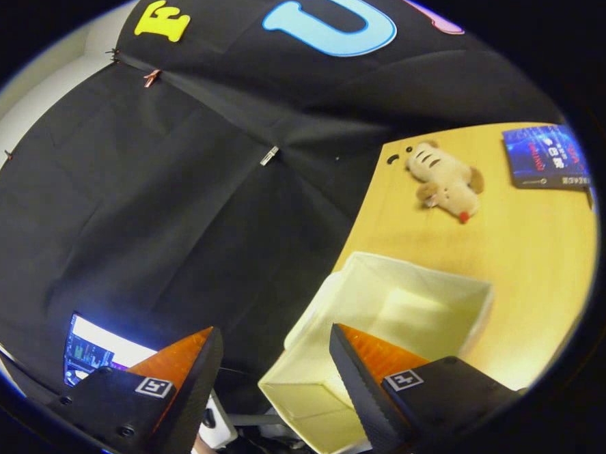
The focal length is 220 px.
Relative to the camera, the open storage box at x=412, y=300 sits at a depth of 13in.
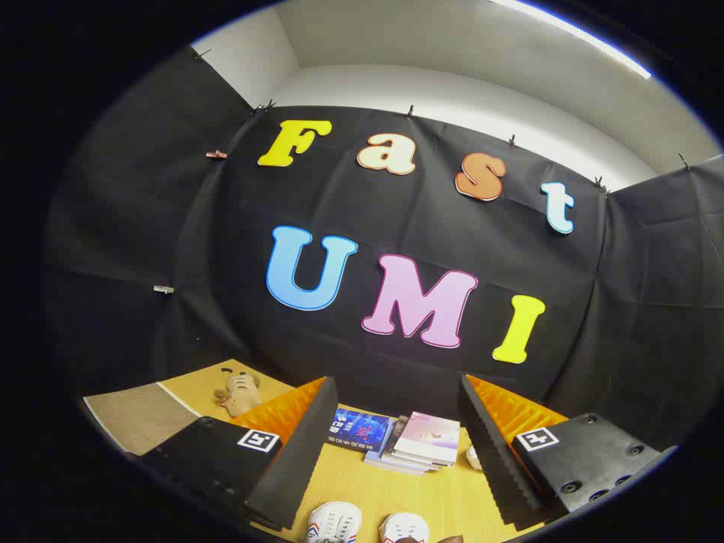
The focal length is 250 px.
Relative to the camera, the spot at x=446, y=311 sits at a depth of 31in.
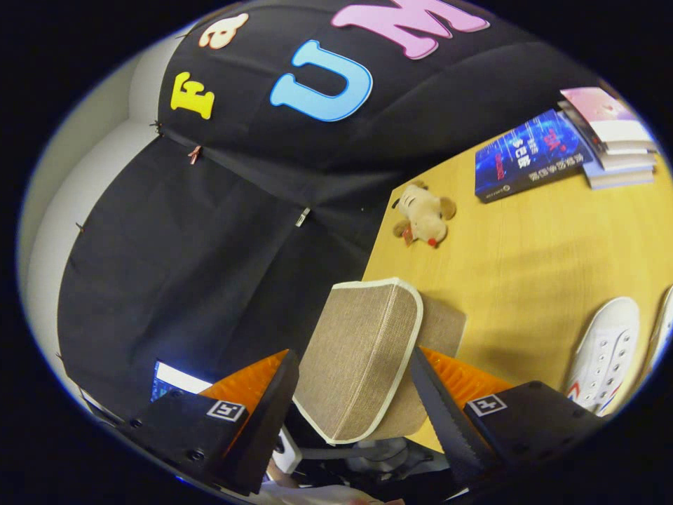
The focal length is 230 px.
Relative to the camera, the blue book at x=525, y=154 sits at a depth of 11in.
